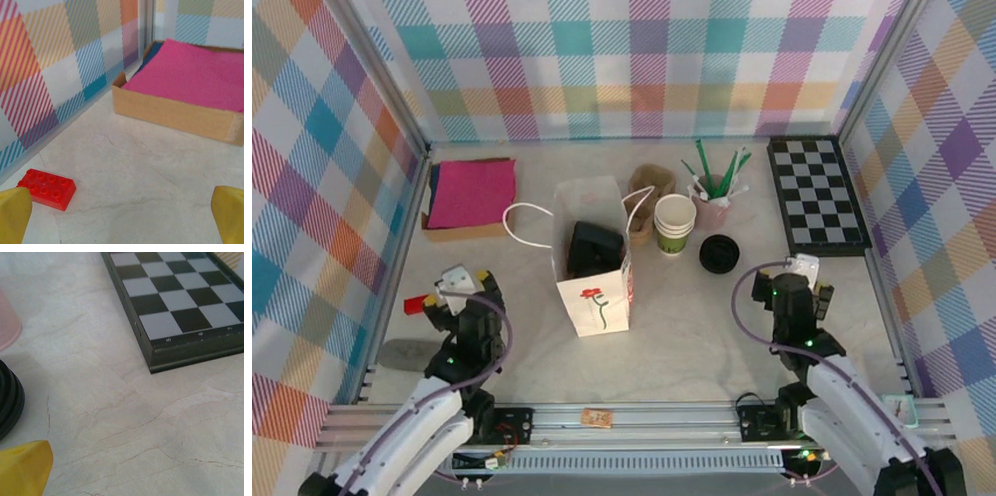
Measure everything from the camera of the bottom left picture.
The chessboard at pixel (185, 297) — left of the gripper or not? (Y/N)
N
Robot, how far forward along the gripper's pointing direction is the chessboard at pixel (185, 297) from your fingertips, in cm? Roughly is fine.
22
